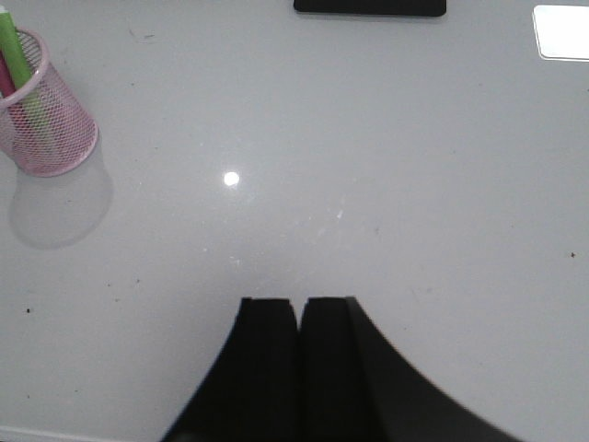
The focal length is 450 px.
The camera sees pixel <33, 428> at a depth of thirty-three centimetres.
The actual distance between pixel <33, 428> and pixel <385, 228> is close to thirty centimetres.
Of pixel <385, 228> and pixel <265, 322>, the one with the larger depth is pixel <385, 228>.
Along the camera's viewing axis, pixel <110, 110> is forty-five centimetres out.
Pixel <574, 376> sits thirty-two centimetres from the camera.
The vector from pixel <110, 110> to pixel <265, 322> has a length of forty-one centimetres.
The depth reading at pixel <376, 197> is thirty-nine centimetres.
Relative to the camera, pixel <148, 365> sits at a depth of thirty-four centimetres.
